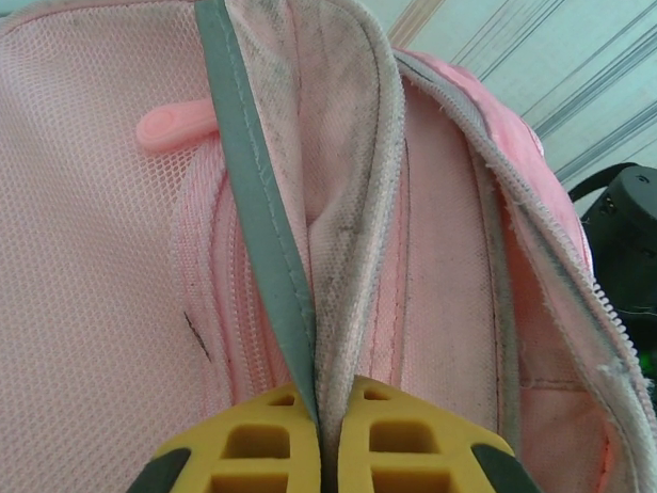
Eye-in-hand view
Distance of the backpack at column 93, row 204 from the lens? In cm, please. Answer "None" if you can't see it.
12.8
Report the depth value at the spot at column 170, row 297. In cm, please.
12.2
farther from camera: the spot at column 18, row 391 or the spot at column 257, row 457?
spot at column 18, row 391
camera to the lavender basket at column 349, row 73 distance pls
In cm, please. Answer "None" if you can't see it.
None
